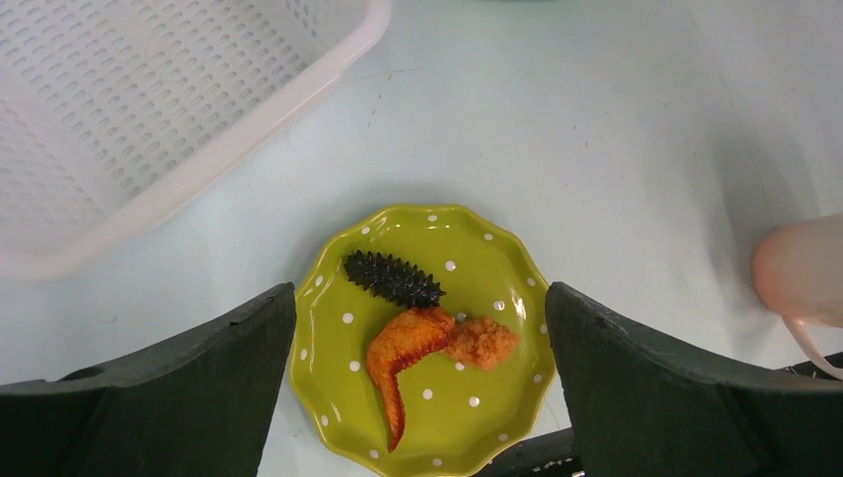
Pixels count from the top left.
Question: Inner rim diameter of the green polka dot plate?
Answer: 18 centimeters.

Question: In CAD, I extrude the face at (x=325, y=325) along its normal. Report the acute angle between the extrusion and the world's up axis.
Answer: 4°.

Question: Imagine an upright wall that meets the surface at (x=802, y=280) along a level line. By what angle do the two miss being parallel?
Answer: 4°.

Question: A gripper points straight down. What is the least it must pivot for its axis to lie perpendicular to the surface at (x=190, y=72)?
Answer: 1°.

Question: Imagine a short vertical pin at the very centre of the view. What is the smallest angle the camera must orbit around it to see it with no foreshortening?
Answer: 80°.

